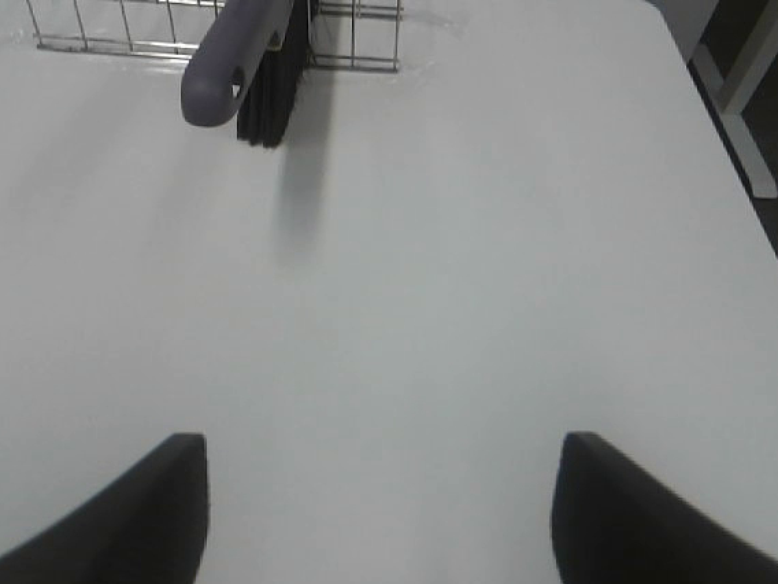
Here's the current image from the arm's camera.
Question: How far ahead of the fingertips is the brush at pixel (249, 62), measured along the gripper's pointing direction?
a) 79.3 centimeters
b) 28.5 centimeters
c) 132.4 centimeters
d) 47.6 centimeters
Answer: b)

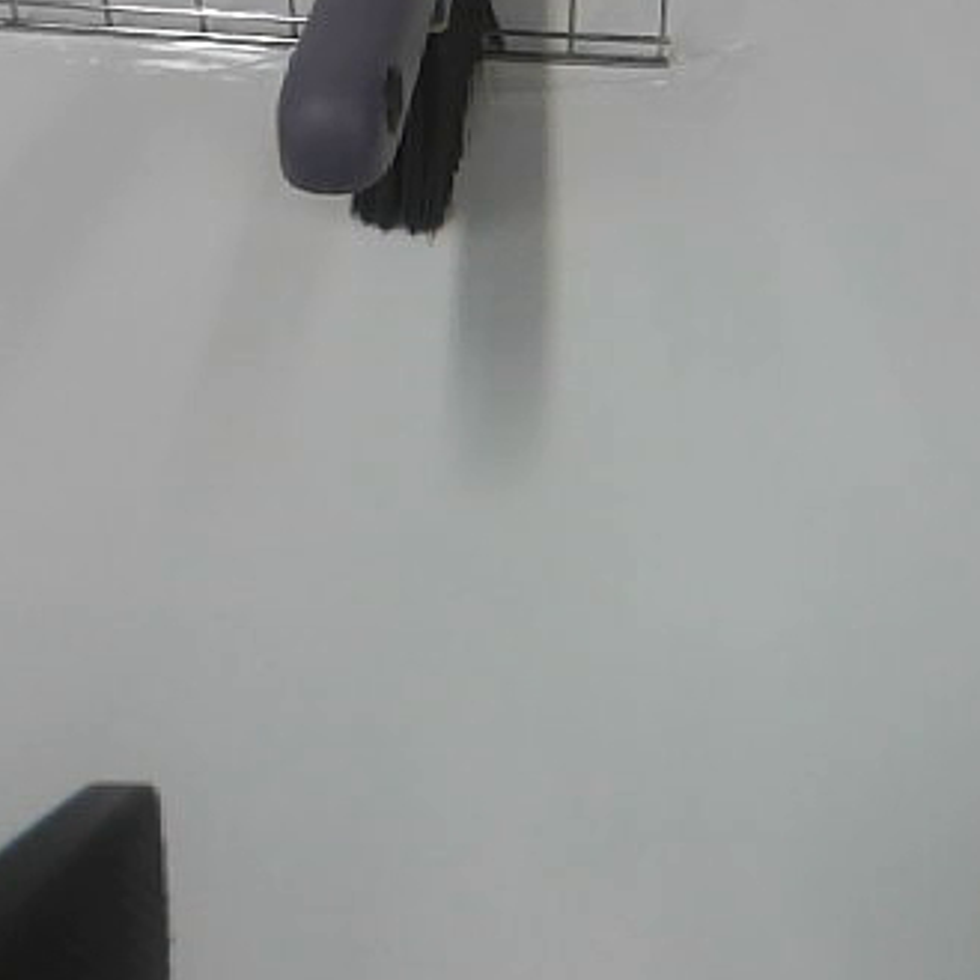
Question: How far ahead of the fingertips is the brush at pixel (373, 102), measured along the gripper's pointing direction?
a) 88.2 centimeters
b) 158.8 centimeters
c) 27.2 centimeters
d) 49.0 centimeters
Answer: c)

